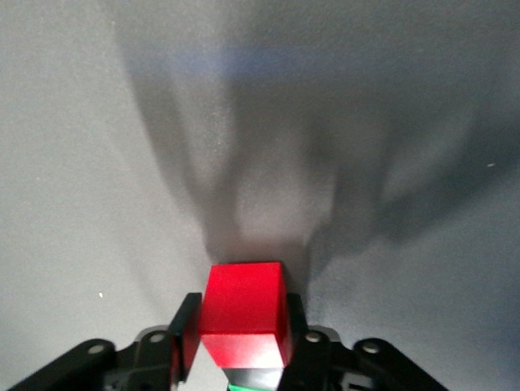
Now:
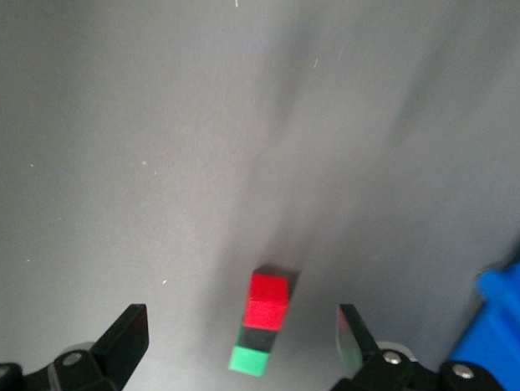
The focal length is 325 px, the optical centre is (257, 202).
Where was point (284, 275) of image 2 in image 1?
[277, 252]
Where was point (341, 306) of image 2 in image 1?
on the gripper
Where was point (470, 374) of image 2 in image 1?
on the gripper
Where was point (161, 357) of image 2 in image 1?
hidden
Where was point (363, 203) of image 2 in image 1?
[418, 23]
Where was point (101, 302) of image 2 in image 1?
[45, 331]
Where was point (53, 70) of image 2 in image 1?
out of view
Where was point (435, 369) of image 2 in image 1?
on the gripper
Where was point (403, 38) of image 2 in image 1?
out of view
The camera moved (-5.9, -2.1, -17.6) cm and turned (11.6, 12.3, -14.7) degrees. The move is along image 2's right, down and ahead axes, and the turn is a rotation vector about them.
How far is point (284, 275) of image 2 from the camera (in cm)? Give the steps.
In image 1: (277, 252)
Lens distortion: small
Corrected for the turn = (277, 252) rotated by (-11.6, -12.3, 14.7) degrees = (183, 318)
Disparity in x = 183 - 284 = -101 px
Pixels from centre = 183 - 257 = -74 px
Depth = (focal length · move right - pixels from centre · move ahead) / disparity = (325 · (-5.9) - (-74) · (-17.6)) / (-101) = (-1917.5 - 1302.4) / (-101) = -3219.9 / (-101) = 31.9 cm
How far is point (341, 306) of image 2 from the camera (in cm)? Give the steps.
In image 1: it moves with the camera, so can't triangulate
Estimated depth ≈ 14.4 cm
